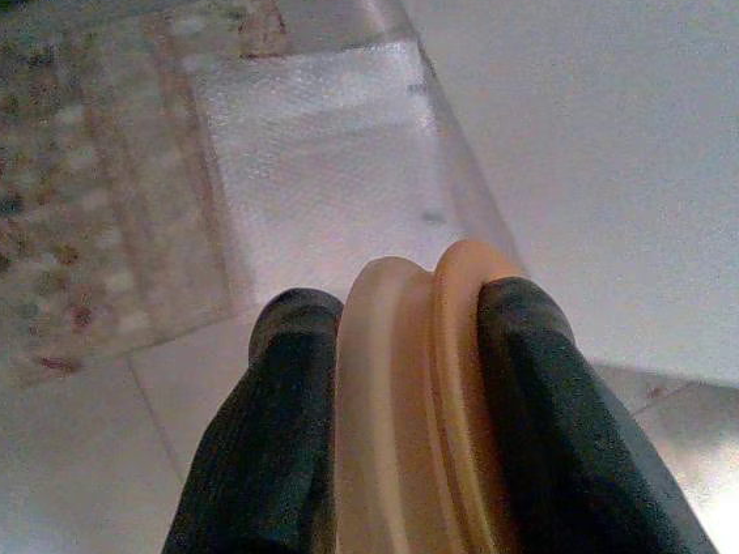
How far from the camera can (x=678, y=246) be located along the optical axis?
399 mm

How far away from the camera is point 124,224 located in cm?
63.8

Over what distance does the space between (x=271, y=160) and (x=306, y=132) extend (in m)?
0.056

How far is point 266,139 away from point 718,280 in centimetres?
50.1

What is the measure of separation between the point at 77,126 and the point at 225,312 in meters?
0.291

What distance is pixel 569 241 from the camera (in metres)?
0.555

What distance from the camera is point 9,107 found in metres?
0.635

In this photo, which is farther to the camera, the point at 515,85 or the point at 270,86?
the point at 270,86

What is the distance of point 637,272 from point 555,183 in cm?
12.4

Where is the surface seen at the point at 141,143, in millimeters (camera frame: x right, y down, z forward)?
(-278, -164, 646)

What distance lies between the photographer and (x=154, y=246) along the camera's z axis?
2.099 ft

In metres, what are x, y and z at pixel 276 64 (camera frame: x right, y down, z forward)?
(-0.116, -0.267, 0.664)

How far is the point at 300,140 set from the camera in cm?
65.9

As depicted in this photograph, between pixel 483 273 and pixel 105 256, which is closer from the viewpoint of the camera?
pixel 483 273

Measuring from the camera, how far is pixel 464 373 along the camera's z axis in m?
0.073

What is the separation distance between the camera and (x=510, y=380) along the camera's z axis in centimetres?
6.7

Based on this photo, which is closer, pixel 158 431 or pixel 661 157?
pixel 661 157

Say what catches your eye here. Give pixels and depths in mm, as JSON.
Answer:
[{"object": "patterned rug", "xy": [51, 192], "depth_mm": 633}, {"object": "white textured sheet", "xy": [326, 153], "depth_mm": 662}]
